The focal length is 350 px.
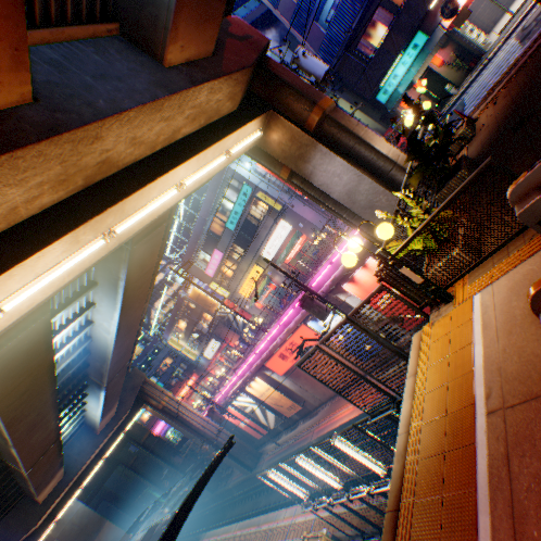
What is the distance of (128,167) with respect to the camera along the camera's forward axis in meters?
7.84

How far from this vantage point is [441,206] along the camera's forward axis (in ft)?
17.3

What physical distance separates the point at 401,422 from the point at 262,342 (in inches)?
853

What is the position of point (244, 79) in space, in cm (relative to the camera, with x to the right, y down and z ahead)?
(-73, -572, 1031)

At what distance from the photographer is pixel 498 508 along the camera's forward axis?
303cm

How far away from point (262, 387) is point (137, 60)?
2508 centimetres

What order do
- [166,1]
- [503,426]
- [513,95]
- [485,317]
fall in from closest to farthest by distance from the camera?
[503,426] < [485,317] < [166,1] < [513,95]

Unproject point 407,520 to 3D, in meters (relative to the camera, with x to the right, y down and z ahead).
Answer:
(1.57, 2.84, 3.93)

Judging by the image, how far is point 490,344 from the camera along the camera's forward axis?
433 centimetres

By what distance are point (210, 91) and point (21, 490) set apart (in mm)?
30172

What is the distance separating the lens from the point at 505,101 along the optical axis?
9707mm

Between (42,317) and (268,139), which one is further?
(268,139)

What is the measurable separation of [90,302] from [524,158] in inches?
680

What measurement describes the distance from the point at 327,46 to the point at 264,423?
30.5m

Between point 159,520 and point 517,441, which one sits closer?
point 517,441

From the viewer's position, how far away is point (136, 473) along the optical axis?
55334mm

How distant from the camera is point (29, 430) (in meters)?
15.7

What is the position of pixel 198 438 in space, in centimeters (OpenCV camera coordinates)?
(-693, 1643, 3540)

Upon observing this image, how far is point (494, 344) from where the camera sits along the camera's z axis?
13.9ft

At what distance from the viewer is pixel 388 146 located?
495 inches

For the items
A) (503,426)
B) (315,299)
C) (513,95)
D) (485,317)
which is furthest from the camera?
(315,299)

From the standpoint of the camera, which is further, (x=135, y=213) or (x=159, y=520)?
(x=159, y=520)

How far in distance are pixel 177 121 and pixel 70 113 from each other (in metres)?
2.86
